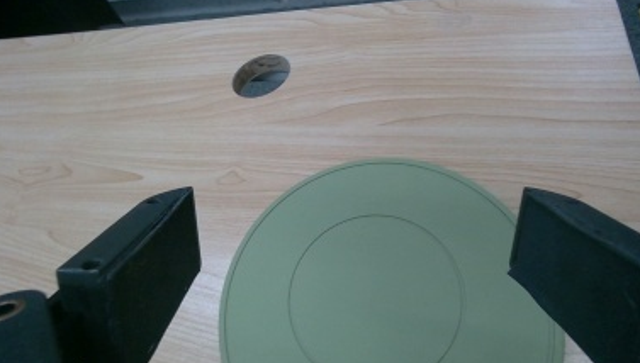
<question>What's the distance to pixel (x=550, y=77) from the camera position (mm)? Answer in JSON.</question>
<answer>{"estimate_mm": 227}</answer>
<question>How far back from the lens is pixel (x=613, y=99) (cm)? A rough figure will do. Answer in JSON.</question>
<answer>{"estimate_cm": 21}</answer>
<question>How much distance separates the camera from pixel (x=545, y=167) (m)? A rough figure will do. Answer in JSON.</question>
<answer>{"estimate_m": 0.20}</answer>
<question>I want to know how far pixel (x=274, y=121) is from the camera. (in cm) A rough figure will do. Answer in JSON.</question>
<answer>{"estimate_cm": 27}</answer>
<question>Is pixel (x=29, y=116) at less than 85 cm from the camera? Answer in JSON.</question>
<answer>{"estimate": true}</answer>
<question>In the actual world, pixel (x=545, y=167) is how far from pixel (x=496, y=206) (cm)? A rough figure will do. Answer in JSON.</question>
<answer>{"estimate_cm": 4}</answer>
